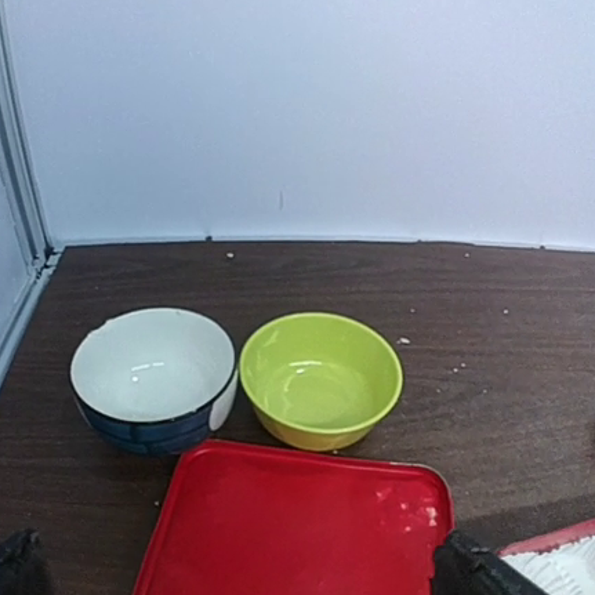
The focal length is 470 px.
axial distance tip to the glossy red plastic lid at <278, 543> - 0.125 metres
the glossy red plastic lid at <278, 543> side relative to gripper (left/right) - right
